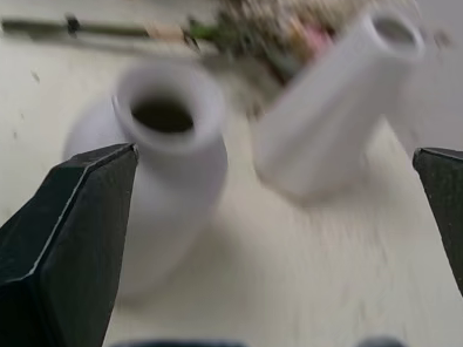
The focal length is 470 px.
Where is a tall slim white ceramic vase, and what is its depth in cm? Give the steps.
Position in the image: (312, 136)
Endpoints: (276, 188), (413, 24)
Span in pixels = √((413 - 276)² + (188 - 24)²) = 214 px
Real span ≈ 14.4 cm
Depth = focal length · real span / span in pixels = 470 · 14.4 / 214 = 31.6 cm
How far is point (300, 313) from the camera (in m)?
0.294
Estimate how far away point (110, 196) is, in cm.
8.4
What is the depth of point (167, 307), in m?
0.267
